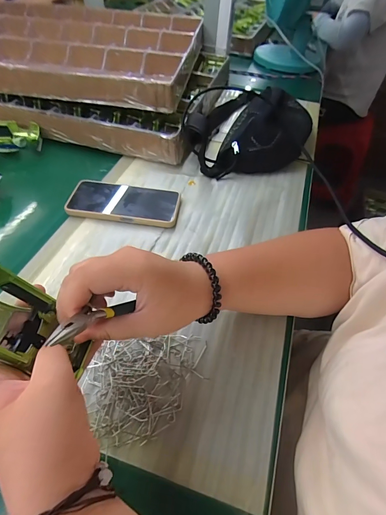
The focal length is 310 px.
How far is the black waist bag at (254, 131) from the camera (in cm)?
60.4
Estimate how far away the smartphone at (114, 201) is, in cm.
48.2
